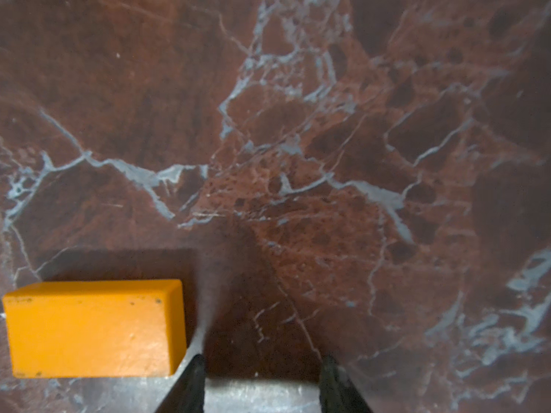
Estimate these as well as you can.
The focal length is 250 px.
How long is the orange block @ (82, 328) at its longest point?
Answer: 6.0 cm
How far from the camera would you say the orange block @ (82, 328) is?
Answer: 8.6 cm
